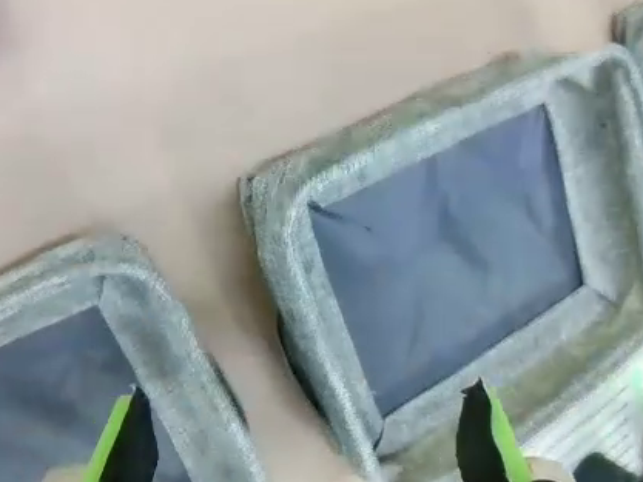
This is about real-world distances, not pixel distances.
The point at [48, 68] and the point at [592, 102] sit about 37.2 cm from each other.
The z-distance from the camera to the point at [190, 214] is 32.0 cm.
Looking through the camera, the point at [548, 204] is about 40.9 cm away.
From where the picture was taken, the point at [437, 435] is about 38.6 cm away.
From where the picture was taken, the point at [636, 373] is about 69.9 cm away.
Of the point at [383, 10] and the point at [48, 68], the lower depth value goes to the point at [48, 68].
